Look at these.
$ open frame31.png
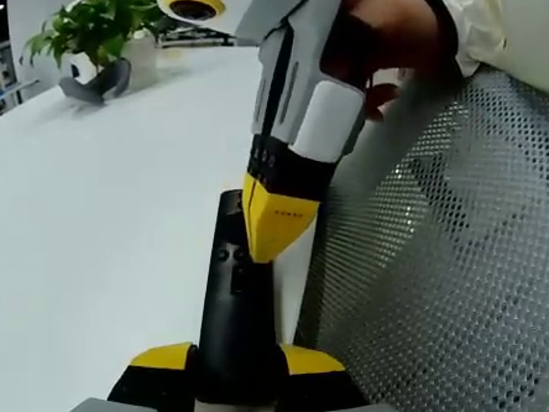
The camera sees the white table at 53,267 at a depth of 0.14 m.
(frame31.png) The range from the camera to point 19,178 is 0.22 m.
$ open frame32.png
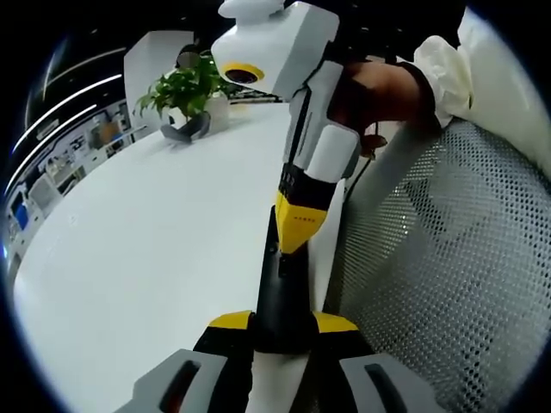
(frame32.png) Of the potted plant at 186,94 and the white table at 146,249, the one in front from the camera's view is the white table.
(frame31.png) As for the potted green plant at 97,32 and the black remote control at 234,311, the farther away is the potted green plant.
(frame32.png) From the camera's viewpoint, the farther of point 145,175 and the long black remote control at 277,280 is point 145,175.
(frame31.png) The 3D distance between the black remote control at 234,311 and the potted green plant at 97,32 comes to 0.64 m.
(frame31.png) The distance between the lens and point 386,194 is 0.16 m.
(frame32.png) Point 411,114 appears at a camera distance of 0.10 m.
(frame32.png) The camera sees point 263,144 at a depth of 0.40 m.
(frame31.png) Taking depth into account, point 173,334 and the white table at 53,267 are 0.11 m apart.
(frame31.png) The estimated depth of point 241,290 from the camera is 0.13 m.
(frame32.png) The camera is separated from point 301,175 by 0.10 m.
